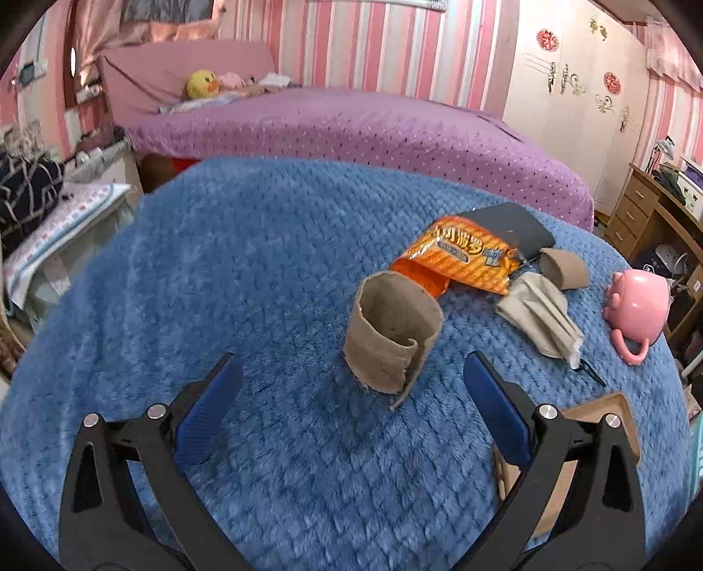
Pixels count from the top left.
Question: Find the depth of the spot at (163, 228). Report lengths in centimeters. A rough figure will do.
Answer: 22

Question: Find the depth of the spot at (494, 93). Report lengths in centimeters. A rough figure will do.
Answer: 177

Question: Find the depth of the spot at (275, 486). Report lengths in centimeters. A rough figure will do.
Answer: 10

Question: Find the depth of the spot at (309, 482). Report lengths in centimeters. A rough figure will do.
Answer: 10

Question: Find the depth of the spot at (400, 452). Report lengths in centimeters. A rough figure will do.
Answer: 12

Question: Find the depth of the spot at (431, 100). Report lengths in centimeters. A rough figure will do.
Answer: 214

